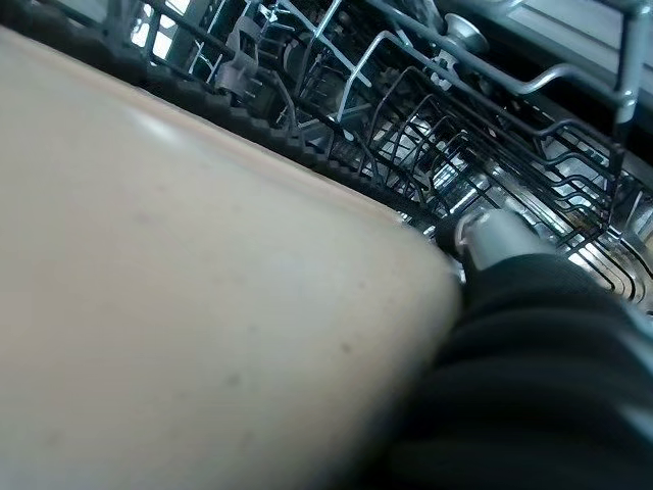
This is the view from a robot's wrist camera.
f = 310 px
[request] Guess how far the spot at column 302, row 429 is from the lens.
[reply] 5.1 cm.
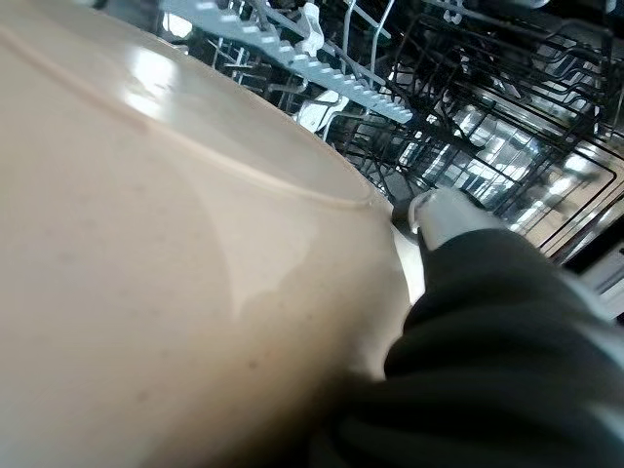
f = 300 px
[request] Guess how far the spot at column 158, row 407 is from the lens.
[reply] 4.5 cm.
